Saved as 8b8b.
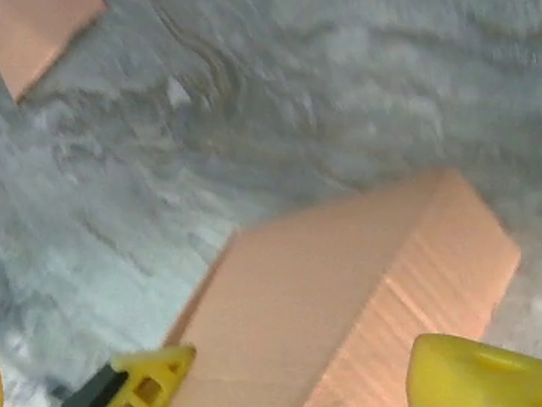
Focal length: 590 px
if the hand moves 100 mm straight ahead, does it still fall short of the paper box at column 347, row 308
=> no
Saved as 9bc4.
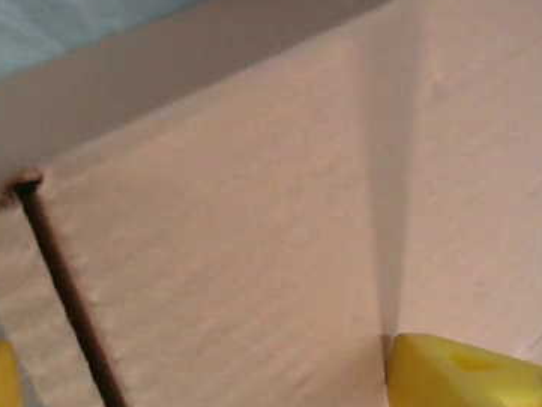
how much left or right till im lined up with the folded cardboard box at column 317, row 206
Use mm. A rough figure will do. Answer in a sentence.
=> Lining my fingers up with the folded cardboard box at column 317, row 206 takes a sideways move of 15 mm right.
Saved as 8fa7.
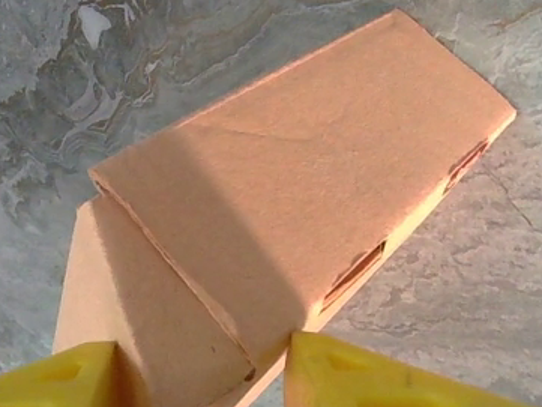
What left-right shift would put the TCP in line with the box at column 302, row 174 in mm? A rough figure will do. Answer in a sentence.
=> Relative to the jaws, the side-to-side position of the box at column 302, row 174 is 18 mm right.
